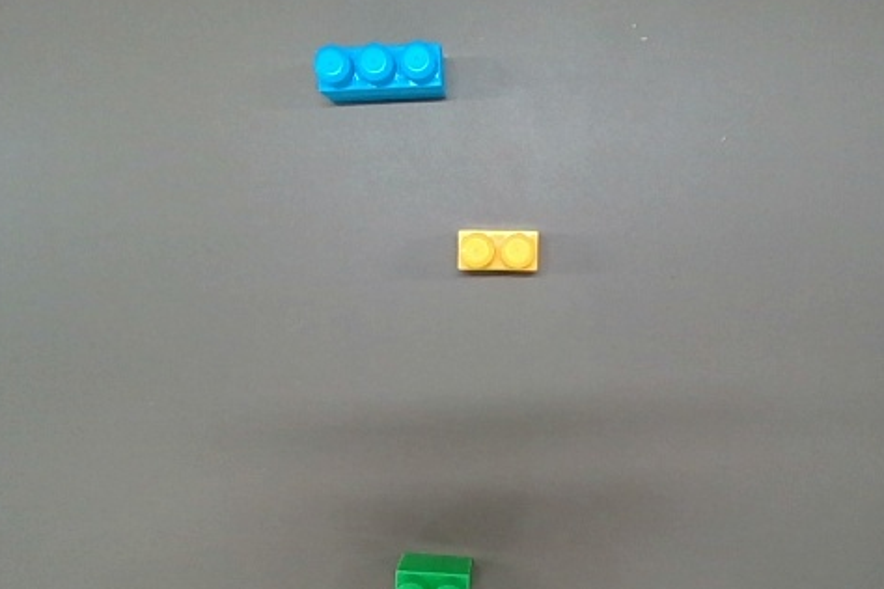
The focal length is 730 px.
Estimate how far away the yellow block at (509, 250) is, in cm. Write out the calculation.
Real span ≈ 6.0 cm
Opposite edges: (459, 250), (538, 250)
Apparent span = 538 − 459 = 79 px
Distance = focal length × real span ÷ apparent span = 730 × 6.0 ÷ 79 = 55.4 cm
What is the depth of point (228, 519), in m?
0.64
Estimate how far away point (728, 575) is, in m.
0.64
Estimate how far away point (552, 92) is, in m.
0.58
